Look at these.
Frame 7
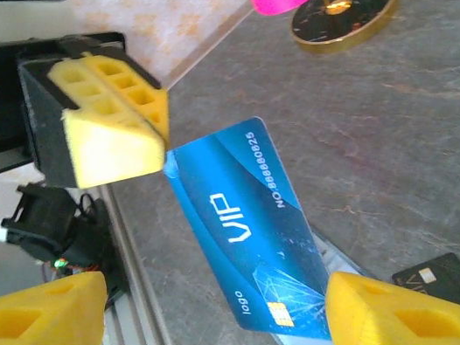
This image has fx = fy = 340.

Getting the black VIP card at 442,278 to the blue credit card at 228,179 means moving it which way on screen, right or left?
left
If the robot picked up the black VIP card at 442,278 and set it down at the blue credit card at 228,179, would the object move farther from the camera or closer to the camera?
closer
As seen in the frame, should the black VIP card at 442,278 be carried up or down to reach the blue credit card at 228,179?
up
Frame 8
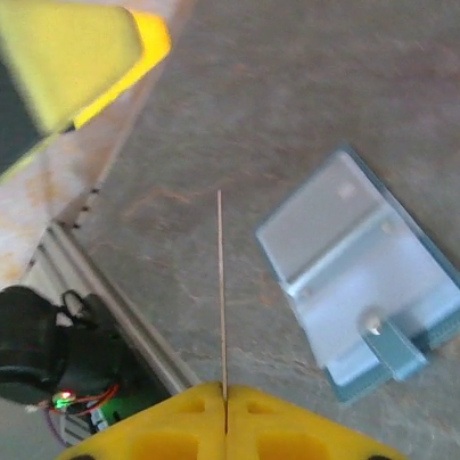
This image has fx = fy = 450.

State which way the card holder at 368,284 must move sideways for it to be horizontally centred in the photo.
left
